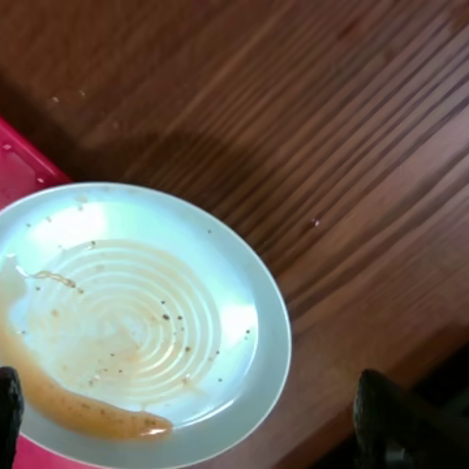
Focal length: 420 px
Which way should the camera pan to bring the brown liquid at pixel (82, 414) to the middle of the frame: right or left?

left

Shifting the gripper to the camera's left: is that moving closer to the brown liquid?

yes

